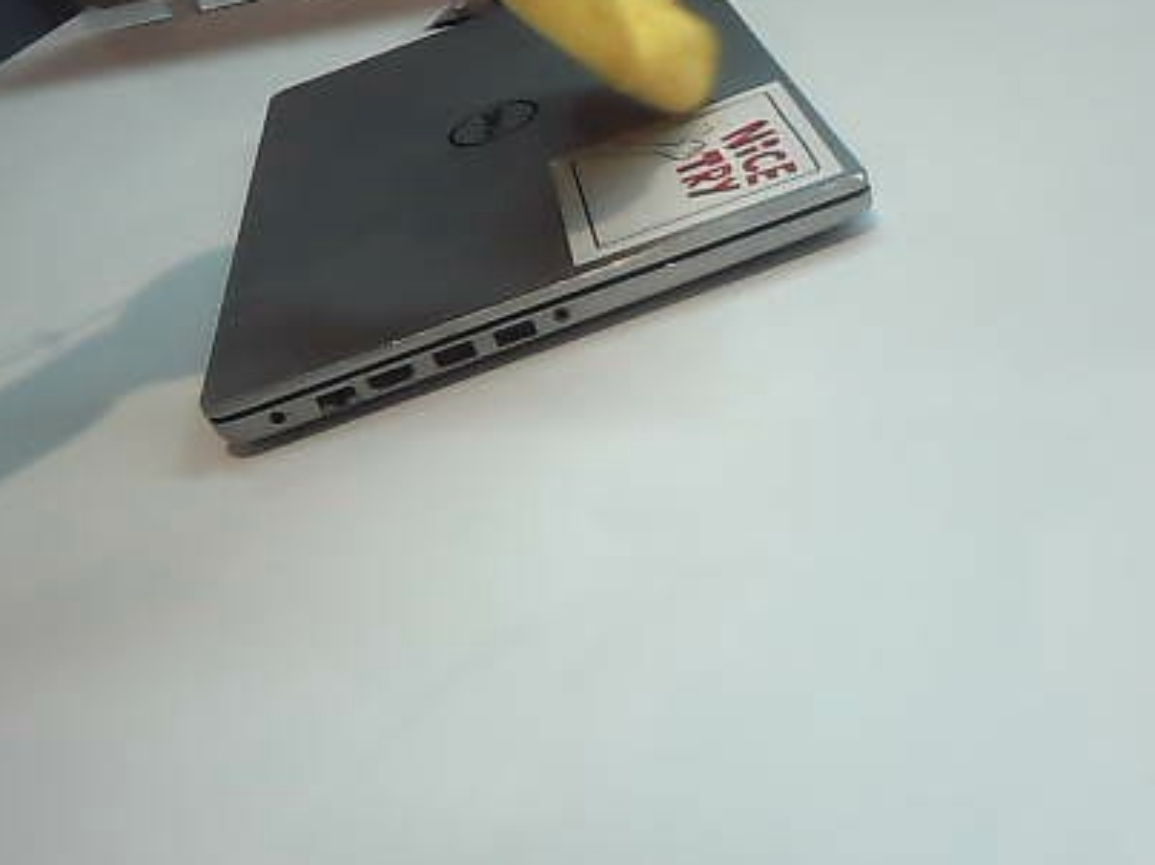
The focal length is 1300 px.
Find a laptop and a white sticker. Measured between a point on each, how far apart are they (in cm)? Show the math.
Laptop: at (459, 199), depth: about 49.7 cm
White sticker: at (657, 181), depth: about 45.2 cm
Gap across the image: about 7.4 cm
Depth gap = 49.7 - 45.2 = 4.5 cm
Straight-line distance = sqrt(gap across the image^2 + depth gap^2) = sqrt(7.4^2 + 4.5^2) = 8.7 cm
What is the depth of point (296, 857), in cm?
28.4
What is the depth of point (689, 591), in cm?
31.1
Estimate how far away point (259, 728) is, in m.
0.322
